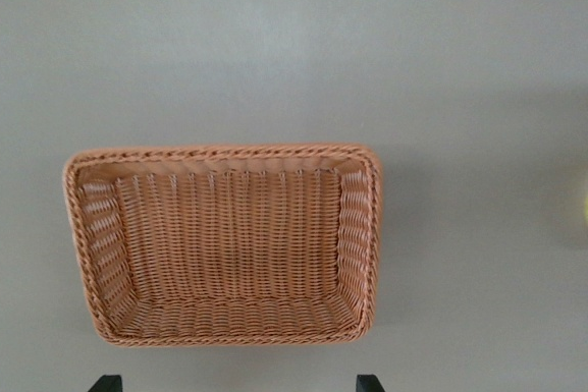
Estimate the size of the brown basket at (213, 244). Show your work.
True size ≈ 34.1 cm
Opposite edges: (77, 248), (378, 242)
Size in pixels = √((378 - 77)² + (248 - 242)²) = 301 px
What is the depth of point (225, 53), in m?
0.435
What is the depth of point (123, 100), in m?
0.450
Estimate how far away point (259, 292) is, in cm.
52.8
